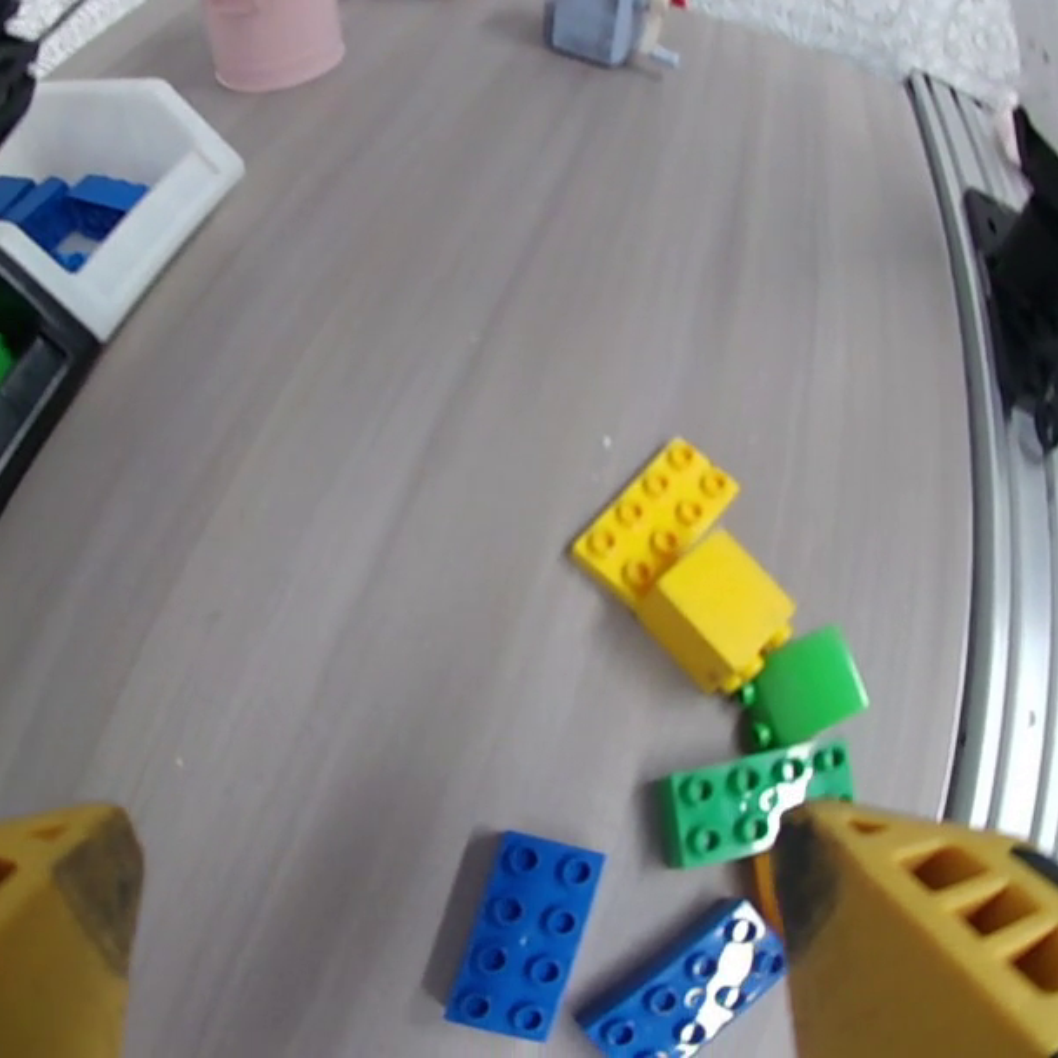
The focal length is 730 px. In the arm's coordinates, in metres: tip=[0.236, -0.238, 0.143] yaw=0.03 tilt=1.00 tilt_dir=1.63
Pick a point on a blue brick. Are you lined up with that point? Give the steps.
Blue brick: pixel (528, 931)
Where the gripper would land if lowered straight down: (464, 872)
Offset right in the image ≈ 0.018 m
Offset up in the image ≈ -0.020 m
Image right, in the arm's axes = (cos(yaw), sin(yaw)) = (cos(0.03), sin(0.03)) = (1.000, 0.030)
Image up, in the arm's axes = (-sin(yaw), cos(yaw)) = (-0.030, 1.000)
Move = offset right × image right + offset up × image up = 0.018 × (1.000, 0.030) + (-0.020) × (-0.030, 1.000) = (0.019, -0.019) m
Target = tip + move = (0.236, -0.238) + (0.019, -0.019) = (0.255, -0.257) m
Length of the move = √(0.019² + (-0.019)²) = 0.027 m
Lined up (within 0.02 m)? 0.027 ≥ 0.02, so no
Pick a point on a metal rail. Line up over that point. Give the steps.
Metal rail: pixel (1018, 575)
Where the gripper would land if lowered straight down: (464, 872)
Offset right in the image ≈ 0.253 m
Offset up in the image ≈ 0.089 m
Image right, in the arm's axes = (cos(yaw), sin(yaw)) = (cos(0.03), sin(0.03)) = (1.000, 0.030)
Image up, in the arm's axes = (-sin(yaw), cos(yaw)) = (-0.030, 1.000)
Move = offset right × image right + offset up × image up = 0.253 × (1.000, 0.030) + 0.089 × (-0.030, 1.000) = (0.250, 0.097) m
Target = tip + move = (0.236, -0.238) + (0.250, 0.097) = (0.486, -0.141) m
Length of the move = √(0.250² + 0.097²) = 0.268 m
Already lined up (within 0.02 m)? 0.268 ≥ 0.02, so no
